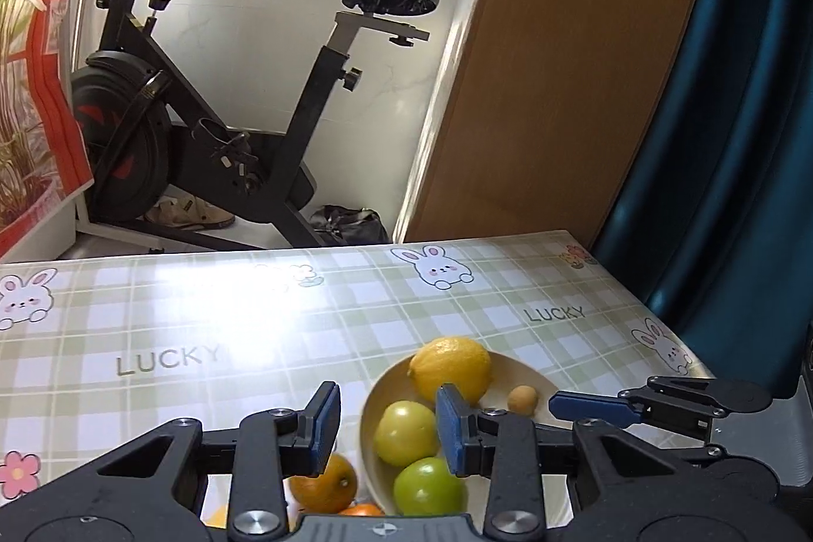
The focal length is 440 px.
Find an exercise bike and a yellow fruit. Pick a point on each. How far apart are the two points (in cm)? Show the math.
Exercise bike: pixel (252, 174), depth ~ 100.2 cm
Yellow fruit: pixel (461, 362), depth ~ 31.2 cm
Gap in the image plane ~ 49.8 cm
Depth gap = 100.2 - 31.2 = 69.0 cm
Straight-line distance = sqrt(gap in the image plane**2 + depth gap**2) = sqrt(49.8**2 + 69.0**2) = 85.1 cm
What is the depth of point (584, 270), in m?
0.579
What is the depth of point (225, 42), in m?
1.060
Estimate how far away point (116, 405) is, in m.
0.272
